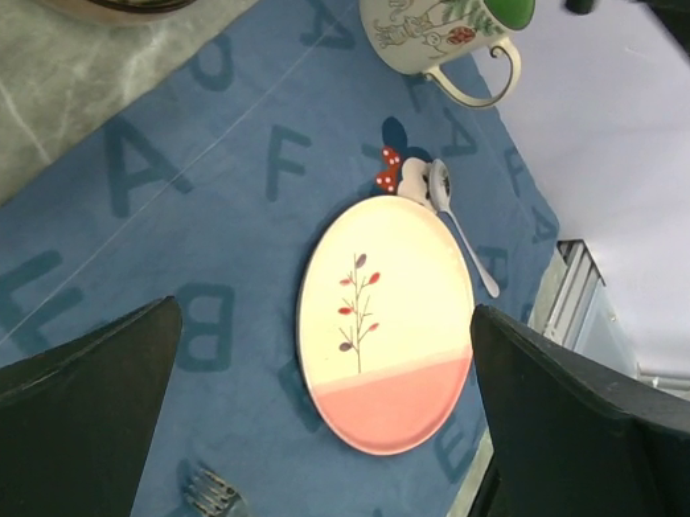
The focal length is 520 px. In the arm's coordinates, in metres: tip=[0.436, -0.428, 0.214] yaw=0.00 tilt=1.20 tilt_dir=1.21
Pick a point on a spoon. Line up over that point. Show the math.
Spoon: at (440, 176)
Spot straight below the gripper: (109, 324)
Error right in the image ≈ 0.278 m
Error up in the image ≈ 0.147 m
Image right, in the arm's axes = (cos(yaw), sin(yaw)) = (cos(0.00), sin(0.00)) = (1.000, 0.000)
Image up, in the arm's axes = (-sin(yaw), cos(yaw)) = (0.000, 1.000)
Move = error right · image right + error up · image up = 0.278 · (1.000, 0.000) + 0.147 · (0.000, 1.000) = (0.278, 0.147) m
Goal = tip + move = (0.436, -0.428) + (0.278, 0.147) = (0.714, -0.281) m
Length of the move = √(0.278² + 0.147²) = 0.314 m
Lined up before the move (within 0.02 m)? 0.314 ≥ 0.02, so no
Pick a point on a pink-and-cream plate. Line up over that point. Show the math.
Pink-and-cream plate: at (387, 298)
Spot straight below the gripper: (109, 324)
Error right in the image ≈ 0.219 m
Error up in the image ≈ 0.030 m
Image right, in the arm's axes = (cos(yaw), sin(yaw)) = (cos(0.00), sin(0.00)) = (1.000, 0.000)
Image up, in the arm's axes = (-sin(yaw), cos(yaw)) = (0.000, 1.000)
Move = error right · image right + error up · image up = 0.219 · (1.000, 0.000) + 0.030 · (0.000, 1.000) = (0.219, 0.030) m
Goal = tip + move = (0.436, -0.428) + (0.219, 0.030) = (0.655, -0.398) m
Length of the move = √(0.219² + 0.030²) = 0.221 m
Lined up before the move (within 0.02 m)? 0.221 ≥ 0.02, so no
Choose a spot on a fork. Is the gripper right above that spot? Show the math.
Fork: at (208, 492)
Spot straight below the gripper: (109, 324)
Error right in the image ≈ 0.068 m
Error up in the image ≈ -0.100 m
Image right, in the arm's axes = (cos(yaw), sin(yaw)) = (cos(0.00), sin(0.00)) = (1.000, 0.000)
Image up, in the arm's axes = (-sin(yaw), cos(yaw)) = (0.000, 1.000)
Move = error right · image right + error up · image up = 0.068 · (1.000, 0.000) + (-0.100) · (0.000, 1.000) = (0.068, -0.100) m
Goal = tip + move = (0.436, -0.428) + (0.068, -0.100) = (0.504, -0.528) m
Length of the move = √(0.068² + (-0.100)²) = 0.121 m
Lined up (within 0.02 m)? 0.121 ≥ 0.02, so no
